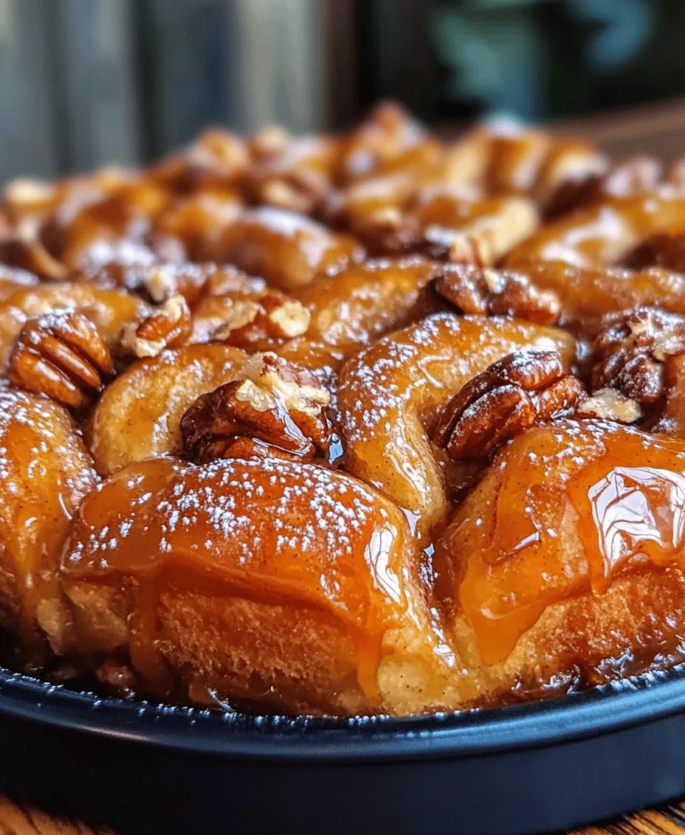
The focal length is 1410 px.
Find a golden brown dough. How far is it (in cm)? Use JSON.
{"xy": [253, 586], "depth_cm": 26.8}
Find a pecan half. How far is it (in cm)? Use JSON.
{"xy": [505, 403], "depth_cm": 28.9}
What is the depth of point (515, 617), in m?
0.269
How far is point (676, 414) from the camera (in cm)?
29.6
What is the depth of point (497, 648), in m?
0.269
